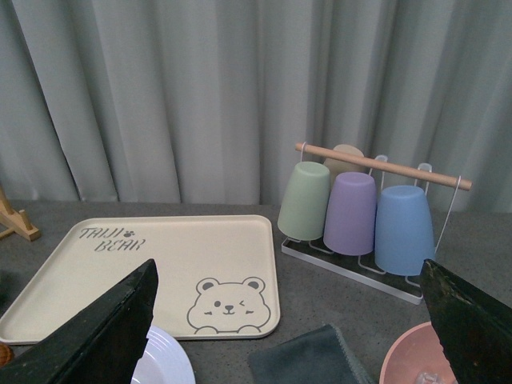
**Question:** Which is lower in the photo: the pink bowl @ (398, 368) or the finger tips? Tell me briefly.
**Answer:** In the photo, the pink bowl @ (398, 368) appears lower than the finger tips.

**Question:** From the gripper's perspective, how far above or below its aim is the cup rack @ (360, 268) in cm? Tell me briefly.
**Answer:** I'd say 28.6 cm down.

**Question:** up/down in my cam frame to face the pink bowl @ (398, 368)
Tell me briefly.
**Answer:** Go down to aim at the pink bowl.

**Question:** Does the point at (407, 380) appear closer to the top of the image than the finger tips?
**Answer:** No.

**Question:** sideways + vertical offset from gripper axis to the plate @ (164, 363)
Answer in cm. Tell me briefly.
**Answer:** Shift 11.3 cm to the left and 27.5 cm down.

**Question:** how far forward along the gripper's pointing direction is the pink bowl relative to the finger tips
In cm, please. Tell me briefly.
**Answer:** About 10.9 cm along the axis.

